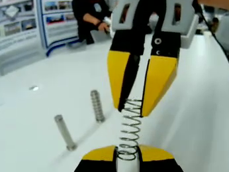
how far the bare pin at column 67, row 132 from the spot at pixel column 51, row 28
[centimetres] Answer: Straight line: 237.8 cm.
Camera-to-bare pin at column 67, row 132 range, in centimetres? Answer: Approximately 17.8 cm.
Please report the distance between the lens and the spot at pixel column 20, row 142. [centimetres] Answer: The depth is 20.3 cm.
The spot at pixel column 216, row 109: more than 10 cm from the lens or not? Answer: yes
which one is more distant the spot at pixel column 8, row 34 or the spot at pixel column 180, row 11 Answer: The spot at pixel column 8, row 34 is the farther one.
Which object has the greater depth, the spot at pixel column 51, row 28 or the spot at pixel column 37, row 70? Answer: The spot at pixel column 51, row 28 is more distant.
